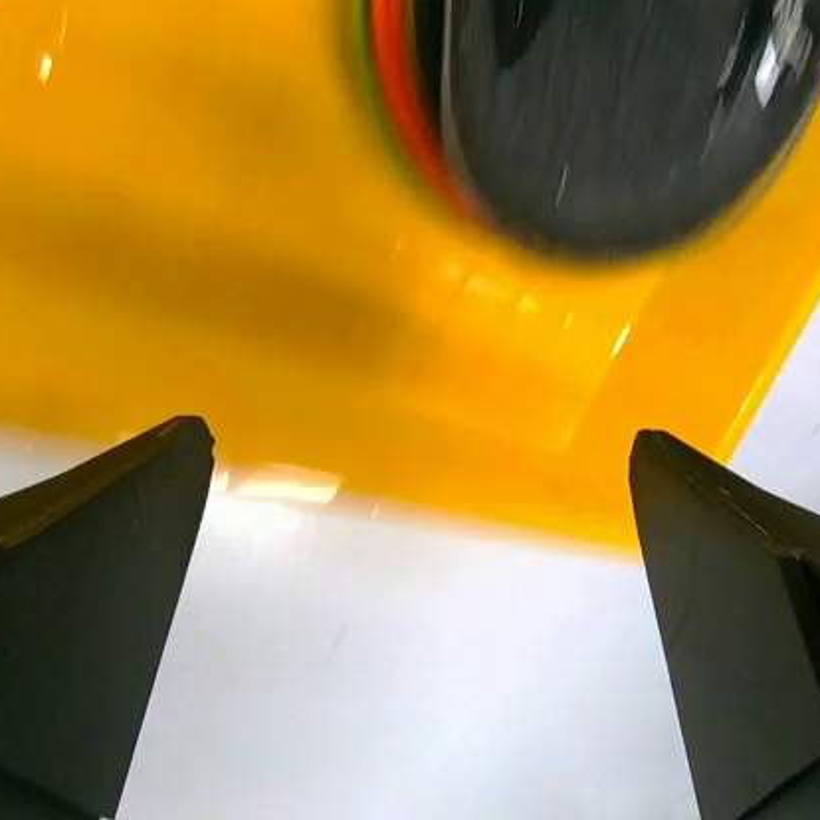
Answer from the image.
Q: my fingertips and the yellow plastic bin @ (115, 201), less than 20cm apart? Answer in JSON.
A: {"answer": true}
